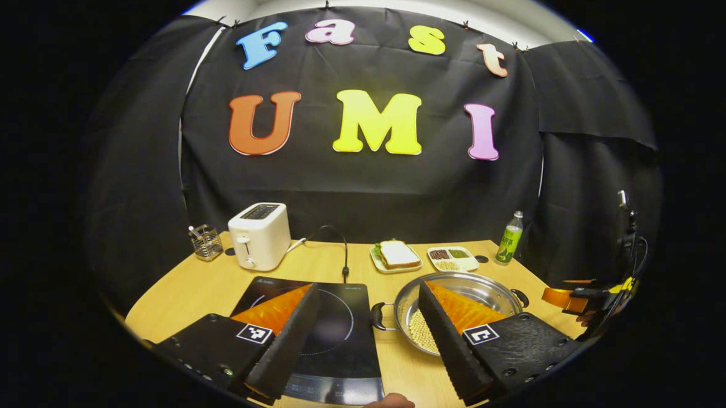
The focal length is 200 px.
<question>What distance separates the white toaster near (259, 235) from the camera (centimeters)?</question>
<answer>I'd estimate 46.2cm.</answer>
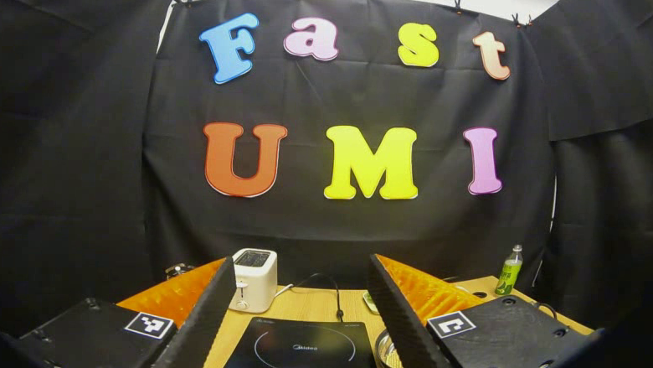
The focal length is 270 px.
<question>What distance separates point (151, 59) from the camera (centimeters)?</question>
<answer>I'd estimate 87.8cm.</answer>
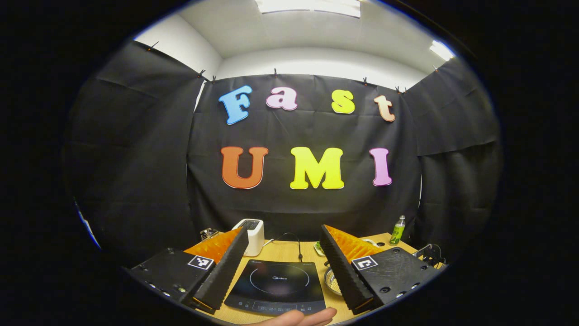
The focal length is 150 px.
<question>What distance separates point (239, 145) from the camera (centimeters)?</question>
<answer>I'd estimate 94.1cm.</answer>
